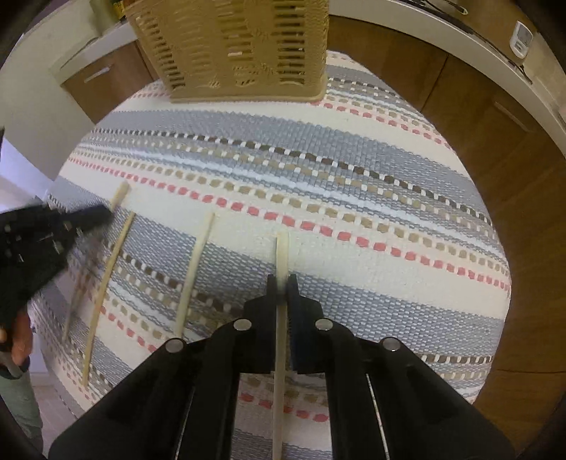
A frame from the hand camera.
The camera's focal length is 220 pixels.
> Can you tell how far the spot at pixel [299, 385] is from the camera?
approx. 114 millimeters
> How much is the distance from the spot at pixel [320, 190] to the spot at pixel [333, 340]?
approx. 110 millimeters
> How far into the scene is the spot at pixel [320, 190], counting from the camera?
approx. 155 millimeters
